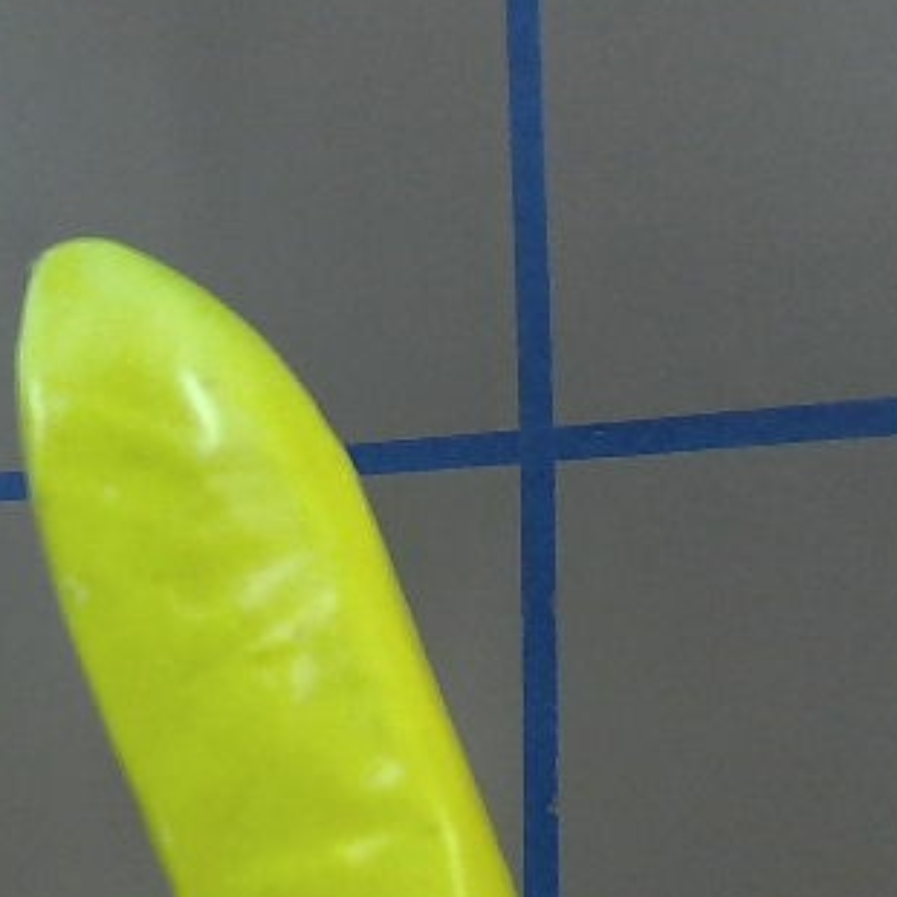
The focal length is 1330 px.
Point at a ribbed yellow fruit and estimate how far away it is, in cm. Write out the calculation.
Pixel: (221, 571)
Opposite edges: (148, 822), (456, 739)
Apparent span = √((456 − 148)² + (822 − 739)²) = 319 px
Actual span ≈ 3.4 cm
Depth = focal length × actual span / apparent span = 1330 × 3.4 / 319 = 14.2 cm
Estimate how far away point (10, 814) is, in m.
0.451
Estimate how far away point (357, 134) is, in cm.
42.1
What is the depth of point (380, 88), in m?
0.419
